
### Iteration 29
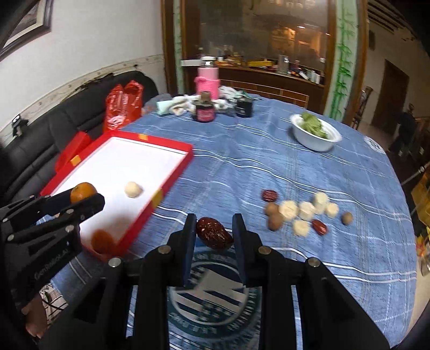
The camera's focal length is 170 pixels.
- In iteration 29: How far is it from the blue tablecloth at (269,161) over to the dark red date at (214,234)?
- 24.7 cm

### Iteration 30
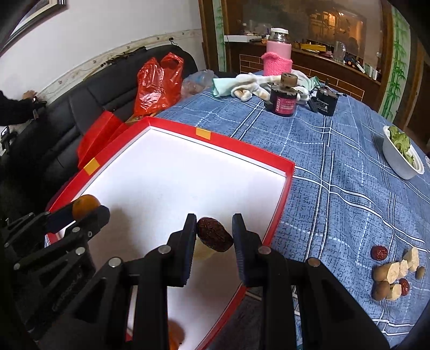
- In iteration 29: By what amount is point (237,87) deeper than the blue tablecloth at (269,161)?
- 81.2 cm
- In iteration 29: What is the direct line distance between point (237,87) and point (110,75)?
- 108.6 cm

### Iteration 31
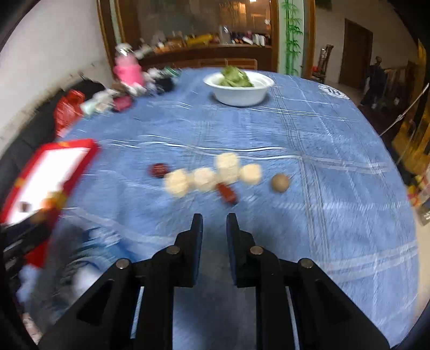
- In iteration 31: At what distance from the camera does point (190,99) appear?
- 36.5 cm
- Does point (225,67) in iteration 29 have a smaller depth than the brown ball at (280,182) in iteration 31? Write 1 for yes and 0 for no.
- 0
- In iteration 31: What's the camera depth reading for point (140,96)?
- 41.1 cm
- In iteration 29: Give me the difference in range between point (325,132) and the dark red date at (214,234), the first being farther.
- 22.6 cm
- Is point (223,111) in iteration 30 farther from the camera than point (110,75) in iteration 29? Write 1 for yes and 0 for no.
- 0
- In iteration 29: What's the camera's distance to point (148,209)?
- 22.2 cm
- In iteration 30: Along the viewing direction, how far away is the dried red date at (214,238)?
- 10.8 cm
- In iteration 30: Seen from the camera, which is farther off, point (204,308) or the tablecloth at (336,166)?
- The tablecloth at (336,166)
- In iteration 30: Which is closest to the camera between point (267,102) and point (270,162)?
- Point (270,162)
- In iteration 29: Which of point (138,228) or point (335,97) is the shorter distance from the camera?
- Point (138,228)
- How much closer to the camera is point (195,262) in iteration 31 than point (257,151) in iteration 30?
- 13.2 cm
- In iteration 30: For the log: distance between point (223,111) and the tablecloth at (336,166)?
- 23.3 cm
